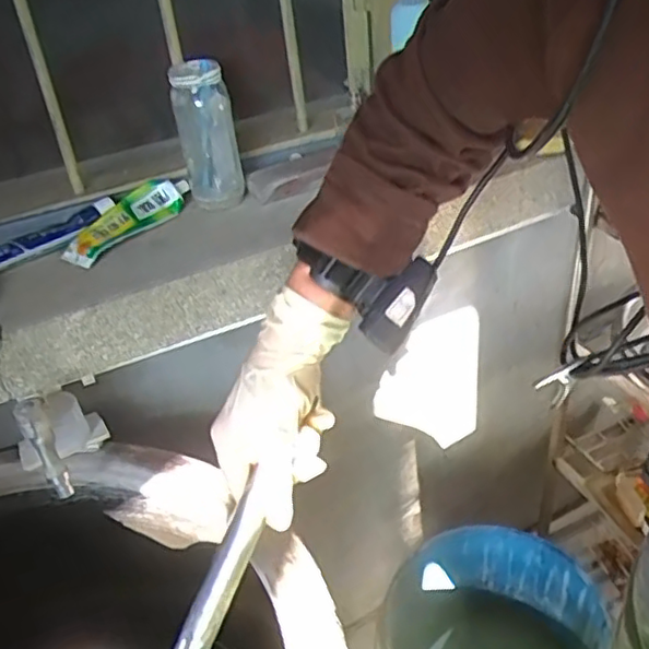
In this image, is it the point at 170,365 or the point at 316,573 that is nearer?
the point at 316,573

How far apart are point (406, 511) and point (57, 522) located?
0.620 metres

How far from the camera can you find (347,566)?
120.5 centimetres

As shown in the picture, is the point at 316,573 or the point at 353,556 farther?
the point at 353,556

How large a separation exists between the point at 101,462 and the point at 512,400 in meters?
0.719

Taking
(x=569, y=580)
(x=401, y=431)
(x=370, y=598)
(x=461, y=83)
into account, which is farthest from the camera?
(x=370, y=598)

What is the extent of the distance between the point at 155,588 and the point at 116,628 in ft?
0.200

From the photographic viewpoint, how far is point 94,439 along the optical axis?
75.4cm

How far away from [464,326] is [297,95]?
0.413 meters

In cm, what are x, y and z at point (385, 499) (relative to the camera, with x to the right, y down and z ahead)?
(10.3, 29.9, 116.7)

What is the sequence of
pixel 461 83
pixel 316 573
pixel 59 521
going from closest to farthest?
pixel 461 83 < pixel 316 573 < pixel 59 521

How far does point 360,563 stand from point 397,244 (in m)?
0.892

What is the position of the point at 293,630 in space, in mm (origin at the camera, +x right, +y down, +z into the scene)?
(-26, 251, 561)

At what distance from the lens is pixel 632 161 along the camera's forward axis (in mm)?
271

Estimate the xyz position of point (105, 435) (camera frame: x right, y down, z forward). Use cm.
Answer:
(-24.4, 12.3, 76.3)

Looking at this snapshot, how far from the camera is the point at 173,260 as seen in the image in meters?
0.765

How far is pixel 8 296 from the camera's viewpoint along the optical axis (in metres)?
0.732

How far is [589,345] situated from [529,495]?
1.130ft

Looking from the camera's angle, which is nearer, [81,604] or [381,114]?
[381,114]

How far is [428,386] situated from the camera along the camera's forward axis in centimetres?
106.4

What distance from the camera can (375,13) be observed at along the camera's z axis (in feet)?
3.287

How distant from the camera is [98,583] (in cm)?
81.0

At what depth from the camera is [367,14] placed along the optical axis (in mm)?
999
